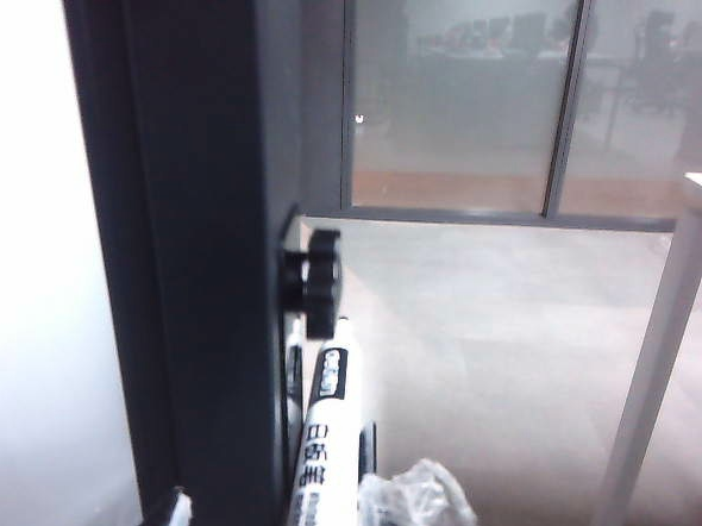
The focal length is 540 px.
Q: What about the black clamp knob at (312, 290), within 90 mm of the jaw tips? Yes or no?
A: Yes.
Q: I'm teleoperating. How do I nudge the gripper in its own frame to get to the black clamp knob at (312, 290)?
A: 6 mm to the right / 30 mm up / 21 mm forward.
